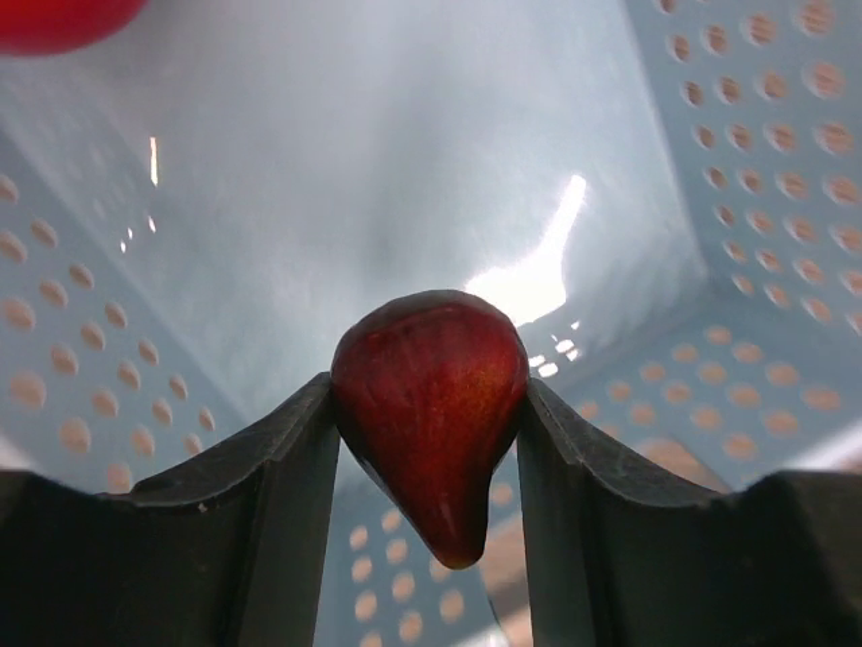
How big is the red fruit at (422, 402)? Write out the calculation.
Physical size: about 5.0 cm
Opposite edges: (395, 502), (453, 292)
Apparent size = sqrt((453 - 395)^2 + (502 - 292)^2) = 218 px
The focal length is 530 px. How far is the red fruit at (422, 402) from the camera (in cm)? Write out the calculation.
Distance from the camera = focal length * physical size / apparent size = 530 * 5.0 / 218 = 12.2 cm
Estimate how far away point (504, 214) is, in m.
0.194
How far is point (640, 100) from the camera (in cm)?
18.6
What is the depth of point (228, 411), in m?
0.196
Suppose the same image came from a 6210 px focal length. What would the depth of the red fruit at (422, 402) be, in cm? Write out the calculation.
Distance from the camera = focal length * physical size / apparent size = 6210 * 5.0 / 218 = 142.4 cm
